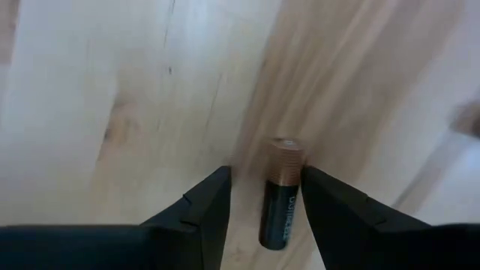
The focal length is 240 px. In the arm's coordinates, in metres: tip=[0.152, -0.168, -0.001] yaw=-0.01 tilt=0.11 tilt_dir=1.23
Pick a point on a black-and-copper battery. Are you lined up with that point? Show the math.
Black-and-copper battery: at (286, 163)
Going straight down, the gripper lands at: (264, 180)
Error right in the image ≈ 0.009 m
Error up in the image ≈ 0.009 m
Image right, in the arm's axes = (cos(yaw), sin(yaw)) = (cos(-0.01), sin(-0.01)) = (1.000, -0.010)
Image up, in the arm's axes = (-sin(yaw), cos(yaw)) = (0.010, 1.000)
Move = error right * image right + error up * image up = 0.009 * (1.000, -0.010) + 0.009 * (0.010, 1.000) = (0.009, 0.009) m
Goal = tip + move = (0.152, -0.168) + (0.009, 0.009) = (0.161, -0.159) m
Distance to move = sqrt(0.009^2 + 0.009^2) = 0.013 m
Lined up (within 0.02 m)? 0.013 < 0.02, so yes
